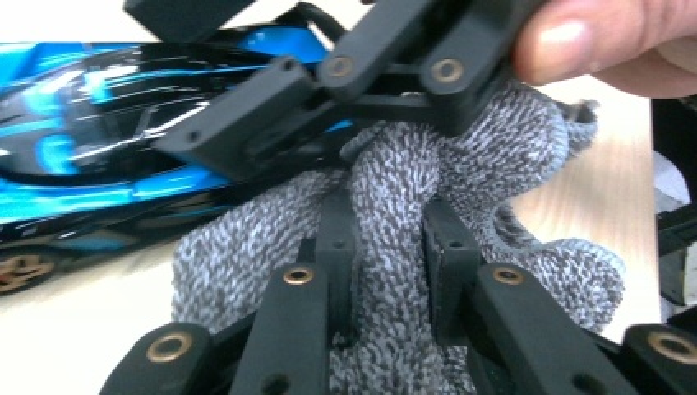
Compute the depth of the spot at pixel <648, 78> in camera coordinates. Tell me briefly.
That's 0.128 meters.

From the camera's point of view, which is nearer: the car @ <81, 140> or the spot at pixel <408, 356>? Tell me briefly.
The spot at pixel <408, 356> is closest.

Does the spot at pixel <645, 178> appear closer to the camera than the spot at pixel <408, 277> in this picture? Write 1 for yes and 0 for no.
0

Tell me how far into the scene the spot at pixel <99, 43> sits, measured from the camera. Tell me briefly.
Looks like 0.110 meters.

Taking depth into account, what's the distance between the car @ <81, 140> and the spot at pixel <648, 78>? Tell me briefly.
It's about 0.184 meters.

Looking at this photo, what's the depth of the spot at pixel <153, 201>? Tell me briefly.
Its depth is about 0.095 meters.

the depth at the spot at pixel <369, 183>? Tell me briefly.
Maybe 0.080 meters.

